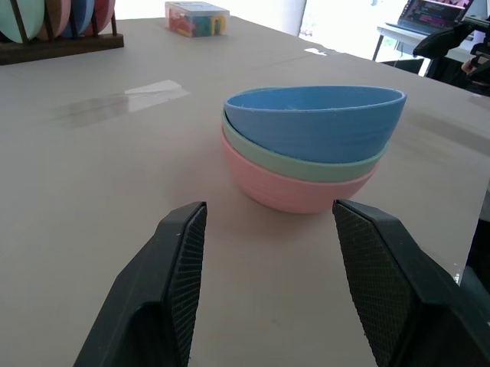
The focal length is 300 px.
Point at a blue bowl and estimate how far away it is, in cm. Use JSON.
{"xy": [325, 124], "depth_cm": 18.4}
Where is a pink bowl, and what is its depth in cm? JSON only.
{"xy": [281, 193], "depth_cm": 22.5}
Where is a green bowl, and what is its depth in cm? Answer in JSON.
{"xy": [283, 164], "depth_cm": 20.9}
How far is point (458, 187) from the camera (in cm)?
33.5
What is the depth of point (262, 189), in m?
0.232
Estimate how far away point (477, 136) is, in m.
0.455
